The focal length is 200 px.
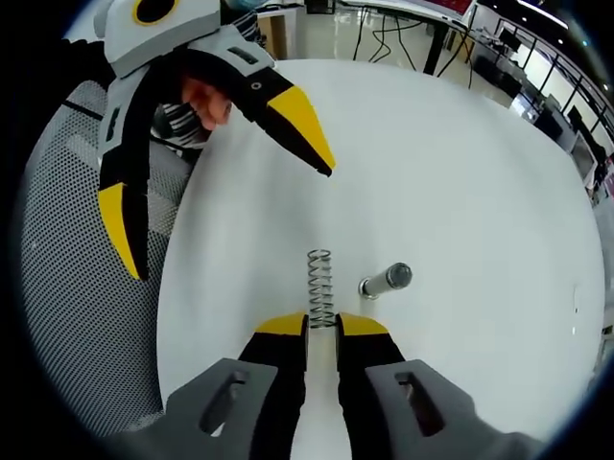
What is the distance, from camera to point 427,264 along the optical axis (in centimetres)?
13.5

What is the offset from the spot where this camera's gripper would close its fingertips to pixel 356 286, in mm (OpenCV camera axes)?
(24, -22, 6)

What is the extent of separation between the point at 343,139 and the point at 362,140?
0.02m

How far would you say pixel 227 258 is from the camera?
0.14m

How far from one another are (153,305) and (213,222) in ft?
0.35

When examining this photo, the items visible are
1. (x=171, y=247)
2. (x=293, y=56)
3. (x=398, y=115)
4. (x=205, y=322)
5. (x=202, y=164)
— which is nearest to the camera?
(x=205, y=322)

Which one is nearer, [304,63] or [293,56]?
[304,63]

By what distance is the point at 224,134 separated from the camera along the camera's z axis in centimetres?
20.1

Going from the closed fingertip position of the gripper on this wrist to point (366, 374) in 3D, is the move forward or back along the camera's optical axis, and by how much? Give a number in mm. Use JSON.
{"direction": "back", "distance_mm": 73}

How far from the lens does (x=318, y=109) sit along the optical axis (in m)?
0.21

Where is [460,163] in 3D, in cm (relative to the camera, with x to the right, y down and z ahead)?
(16.3, -7.2, 17.7)

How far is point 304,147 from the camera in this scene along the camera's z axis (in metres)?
0.09

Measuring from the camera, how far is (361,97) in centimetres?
22.3

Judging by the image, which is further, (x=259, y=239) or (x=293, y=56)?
(x=293, y=56)

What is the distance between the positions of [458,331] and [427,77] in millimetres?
426

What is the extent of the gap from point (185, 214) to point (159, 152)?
7.3cm

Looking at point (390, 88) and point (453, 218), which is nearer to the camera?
point (453, 218)

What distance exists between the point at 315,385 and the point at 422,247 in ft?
0.42

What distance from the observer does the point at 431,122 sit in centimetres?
20.6

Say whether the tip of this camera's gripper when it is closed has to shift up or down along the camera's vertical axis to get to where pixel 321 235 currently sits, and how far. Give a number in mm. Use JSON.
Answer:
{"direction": "up", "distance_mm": 56}

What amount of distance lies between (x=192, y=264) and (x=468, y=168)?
291 millimetres

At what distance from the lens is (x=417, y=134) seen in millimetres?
194

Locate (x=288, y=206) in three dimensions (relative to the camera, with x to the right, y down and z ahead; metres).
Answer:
(-0.021, -0.016, 0.158)

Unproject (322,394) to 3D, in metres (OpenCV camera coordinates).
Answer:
(0.005, 0.111, 0.101)

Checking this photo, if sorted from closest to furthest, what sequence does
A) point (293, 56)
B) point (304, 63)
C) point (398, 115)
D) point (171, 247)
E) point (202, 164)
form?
1. point (171, 247)
2. point (202, 164)
3. point (398, 115)
4. point (304, 63)
5. point (293, 56)

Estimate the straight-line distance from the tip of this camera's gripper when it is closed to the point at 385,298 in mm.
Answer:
46

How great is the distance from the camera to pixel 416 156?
17.9 centimetres
